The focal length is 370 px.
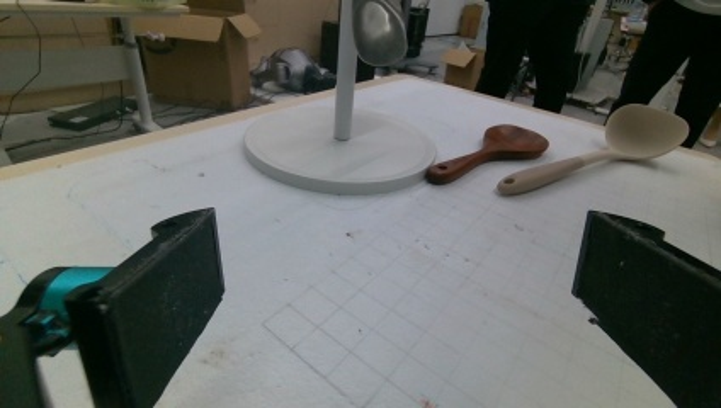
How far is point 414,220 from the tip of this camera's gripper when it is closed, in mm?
196

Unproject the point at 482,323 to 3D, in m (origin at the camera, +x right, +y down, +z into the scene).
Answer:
(0.072, 0.072, 0.219)

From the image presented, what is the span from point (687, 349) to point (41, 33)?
2.305 metres

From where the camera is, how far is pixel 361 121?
0.462 meters

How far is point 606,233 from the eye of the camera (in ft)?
0.275

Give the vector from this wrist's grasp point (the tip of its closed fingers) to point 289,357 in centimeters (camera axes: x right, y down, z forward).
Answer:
(-4.6, 7.2, 7.5)

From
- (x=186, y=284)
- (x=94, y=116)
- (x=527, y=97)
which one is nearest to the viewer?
(x=186, y=284)

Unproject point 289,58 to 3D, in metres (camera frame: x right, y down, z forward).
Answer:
(-0.477, -0.977, 2.481)

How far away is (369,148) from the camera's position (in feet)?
1.292

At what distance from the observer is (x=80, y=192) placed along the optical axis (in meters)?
0.294

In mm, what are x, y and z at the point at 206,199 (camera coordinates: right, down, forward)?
(-126, -3, 302)

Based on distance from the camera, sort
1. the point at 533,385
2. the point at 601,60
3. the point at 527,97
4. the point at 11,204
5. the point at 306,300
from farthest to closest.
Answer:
the point at 601,60, the point at 527,97, the point at 11,204, the point at 306,300, the point at 533,385

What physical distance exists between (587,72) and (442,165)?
12.417ft

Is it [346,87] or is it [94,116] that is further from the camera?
[94,116]

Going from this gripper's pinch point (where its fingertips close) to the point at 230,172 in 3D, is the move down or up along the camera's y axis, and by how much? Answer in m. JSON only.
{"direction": "up", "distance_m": 0.037}

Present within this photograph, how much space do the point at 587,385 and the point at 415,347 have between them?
91mm

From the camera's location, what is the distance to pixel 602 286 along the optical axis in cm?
8.4

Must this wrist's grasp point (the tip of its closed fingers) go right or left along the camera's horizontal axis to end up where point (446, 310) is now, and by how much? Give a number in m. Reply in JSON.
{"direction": "right", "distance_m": 0.043}

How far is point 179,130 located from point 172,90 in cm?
209.6

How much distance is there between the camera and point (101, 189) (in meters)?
0.300

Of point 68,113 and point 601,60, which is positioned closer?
point 68,113

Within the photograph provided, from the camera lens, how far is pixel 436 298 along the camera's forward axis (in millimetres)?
233

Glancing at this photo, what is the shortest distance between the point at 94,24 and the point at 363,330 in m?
2.259

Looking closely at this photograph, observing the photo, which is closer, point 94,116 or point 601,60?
point 94,116

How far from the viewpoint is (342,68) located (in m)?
0.368

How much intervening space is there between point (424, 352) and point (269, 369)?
8.1 cm

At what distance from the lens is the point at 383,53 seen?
0.324 metres
